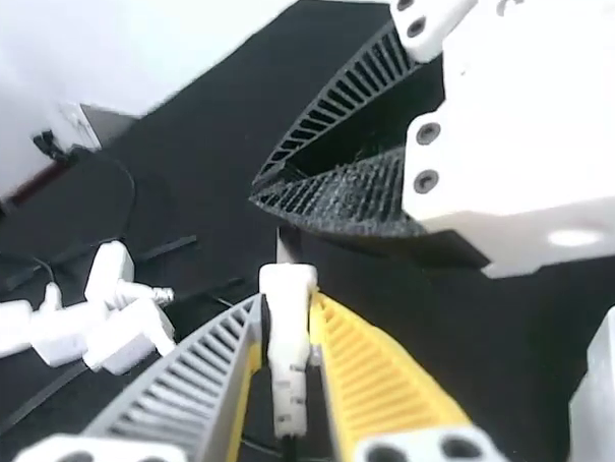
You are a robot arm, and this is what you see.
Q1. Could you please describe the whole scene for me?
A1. Two robot grippers meet over a dark surface, one with grey and yellow ribbed fingers and the other with black ribbed fingers and a white body. The grey and yellow fingers hold a slim white object upright, with its tip close to the black fingers. Some white blocky pieces and dark cables lie on the left, and a pale area is visible in the upper left.

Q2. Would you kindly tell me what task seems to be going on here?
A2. Possibly passing a slim white object between two grippers.

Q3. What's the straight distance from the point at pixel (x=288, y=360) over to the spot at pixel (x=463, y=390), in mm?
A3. 196 millimetres or so.

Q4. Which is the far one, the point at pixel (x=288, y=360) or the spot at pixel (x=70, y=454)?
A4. The point at pixel (x=288, y=360) is farther.

